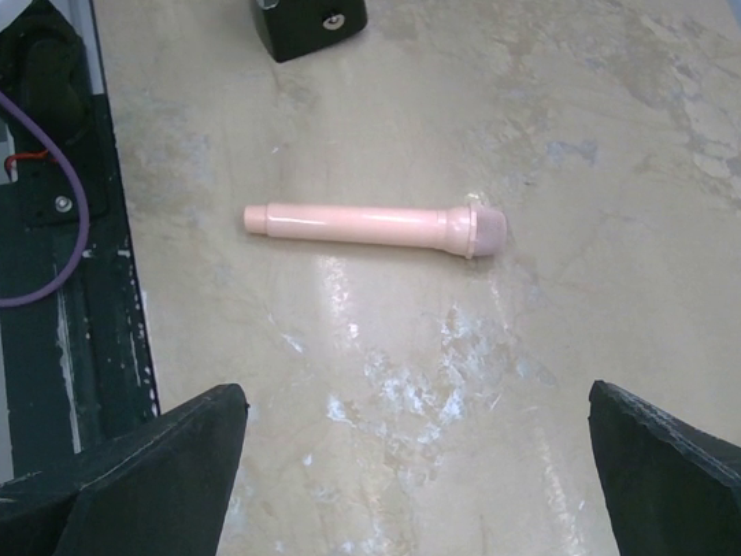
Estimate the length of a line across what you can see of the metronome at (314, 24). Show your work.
Actual size: about 11.2 cm
Edge pixels: (255, 24), (365, 24)
Size in the image = 365 - 255 = 110 px
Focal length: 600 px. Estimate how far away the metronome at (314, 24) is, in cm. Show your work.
Depth = focal length * actual size / size in the image = 600 * 11.2 / 110 = 61.1 cm
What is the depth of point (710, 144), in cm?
64.0
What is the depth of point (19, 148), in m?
0.526
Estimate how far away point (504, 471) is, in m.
0.513
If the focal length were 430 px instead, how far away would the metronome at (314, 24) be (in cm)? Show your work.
Depth = focal length * actual size / size in the image = 430 * 11.2 / 110 = 43.8 cm
